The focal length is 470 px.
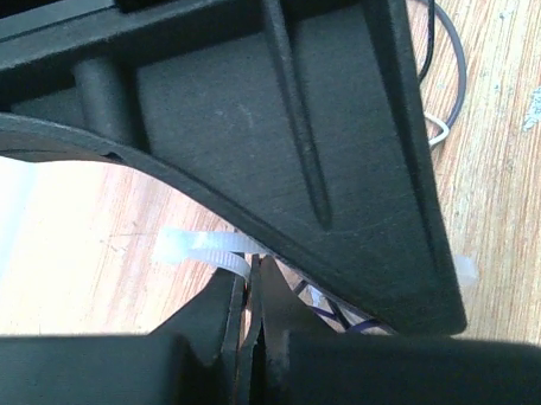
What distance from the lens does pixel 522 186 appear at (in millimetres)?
170

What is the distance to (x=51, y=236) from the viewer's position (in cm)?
46.0

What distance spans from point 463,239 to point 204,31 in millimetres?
131

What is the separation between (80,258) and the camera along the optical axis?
1.311 ft

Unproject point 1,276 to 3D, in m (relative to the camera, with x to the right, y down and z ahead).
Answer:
(-0.318, 0.088, 0.528)

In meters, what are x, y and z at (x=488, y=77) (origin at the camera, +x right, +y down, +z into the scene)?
(0.087, -0.050, 0.192)

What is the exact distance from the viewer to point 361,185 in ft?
0.33

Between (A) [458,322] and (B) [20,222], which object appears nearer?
(A) [458,322]

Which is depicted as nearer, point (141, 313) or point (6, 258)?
point (141, 313)

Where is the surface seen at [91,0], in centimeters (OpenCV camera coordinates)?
(-3.4, -3.8, 8.7)

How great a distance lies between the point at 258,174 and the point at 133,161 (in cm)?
2.6

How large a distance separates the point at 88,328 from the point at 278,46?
32.7 cm

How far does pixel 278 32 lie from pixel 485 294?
0.13m

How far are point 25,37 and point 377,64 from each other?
0.07 m

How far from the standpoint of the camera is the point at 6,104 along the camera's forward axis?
9.5 centimetres

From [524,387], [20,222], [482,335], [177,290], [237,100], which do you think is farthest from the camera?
[20,222]

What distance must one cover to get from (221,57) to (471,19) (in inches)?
5.96

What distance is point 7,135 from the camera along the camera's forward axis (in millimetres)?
93

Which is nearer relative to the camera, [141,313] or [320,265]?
[320,265]

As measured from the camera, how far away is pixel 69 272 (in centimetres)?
40.7

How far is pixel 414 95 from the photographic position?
93mm

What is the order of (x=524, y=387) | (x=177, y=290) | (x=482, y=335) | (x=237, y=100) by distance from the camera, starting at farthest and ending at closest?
1. (x=177, y=290)
2. (x=482, y=335)
3. (x=237, y=100)
4. (x=524, y=387)

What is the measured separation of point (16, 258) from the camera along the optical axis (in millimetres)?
514
